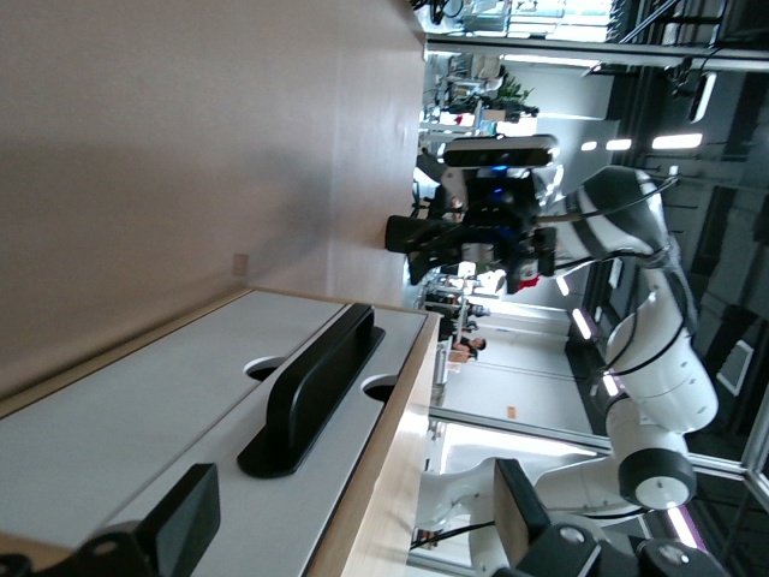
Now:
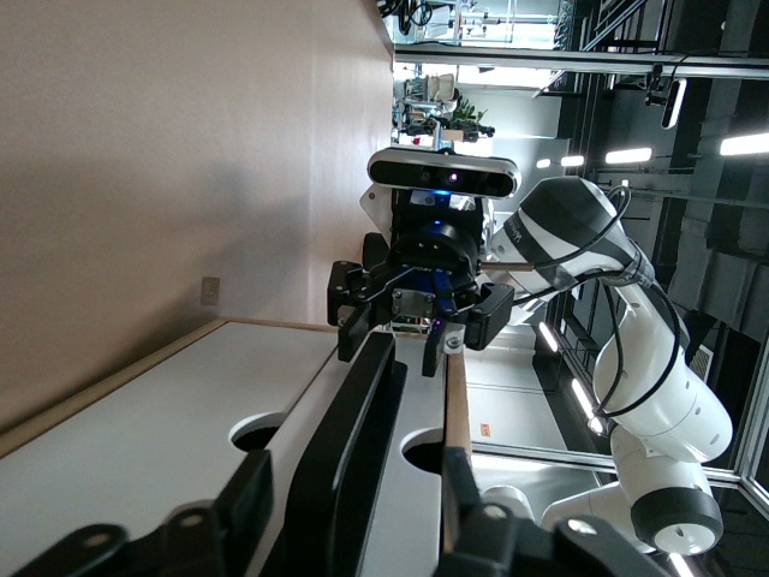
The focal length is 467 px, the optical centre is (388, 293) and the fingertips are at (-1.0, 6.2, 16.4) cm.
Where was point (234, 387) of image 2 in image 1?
[252, 339]
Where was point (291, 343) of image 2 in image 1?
[301, 309]
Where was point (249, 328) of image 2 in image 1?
[271, 297]
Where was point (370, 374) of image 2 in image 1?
[343, 330]
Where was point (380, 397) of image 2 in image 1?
[356, 350]
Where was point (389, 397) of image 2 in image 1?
[364, 351]
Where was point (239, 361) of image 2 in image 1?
[258, 320]
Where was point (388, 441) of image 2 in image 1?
[353, 379]
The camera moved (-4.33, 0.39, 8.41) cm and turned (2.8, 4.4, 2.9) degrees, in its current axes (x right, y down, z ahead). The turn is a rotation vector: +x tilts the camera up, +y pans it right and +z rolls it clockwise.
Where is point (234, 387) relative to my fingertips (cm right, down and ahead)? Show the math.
In image 1: (252, 339)
Lens distortion: small
With the camera's turn undone = (252, 339) rotated by (-2.8, -4.4, -2.9) degrees = (214, 372)
Disparity in x = 214 - 234 = -20 px
Pixels from centre = 214 - 388 = -174 px
Depth = (focal length * move right - pixels from centre * move ahead) / disparity = (467 * (-4.33) - (-174) * 8.41) / (-20) = (-2022.11 - (-1463.34)) / (-20) = -558.77 / (-20) = 27.9 cm
Right of the camera = (x - centre x) * depth / focal length = (234 - 388) * 27.9 / 467 = -9.2 cm
Down from the camera = (y - centre y) * depth / focal length = (387 - 293) * 27.9 / 467 = 5.6 cm
Offset = (right, down, depth) - fingertips = (-9.2, 5.6, 27.9) - (-1.0, 6.2, 16.4) = (-8.2, -0.6, 11.5) cm
Between the fingers? no
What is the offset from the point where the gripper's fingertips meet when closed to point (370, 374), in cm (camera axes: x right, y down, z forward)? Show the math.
In image 1: (343, 330)
Lens distortion: small
With the camera's turn undone = (343, 330) rotated by (-2.8, -4.4, -2.9) degrees = (309, 357)
Disparity in x = 309 - 370 = -61 px
Pixels from centre = 309 - 388 = -79 px
Depth = (focal length * move right - pixels from centre * move ahead) / disparity = (467 * (-4.33) - (-79) * 8.41) / (-61) = (-2022.11 - (-664.39)) / (-61) = -1357.72 / (-61) = 22.3 cm
Right of the camera = (x - centre x) * depth / focal length = (370 - 388) * 22.3 / 467 = -0.9 cm
Down from the camera = (y - centre y) * depth / focal length = (374 - 293) * 22.3 / 467 = 3.9 cm
Offset = (right, down, depth) - fingertips = (-0.9, 3.9, 22.3) - (-1.0, 6.2, 16.4) = (0.1, -2.3, 5.9) cm
Between the fingers? no
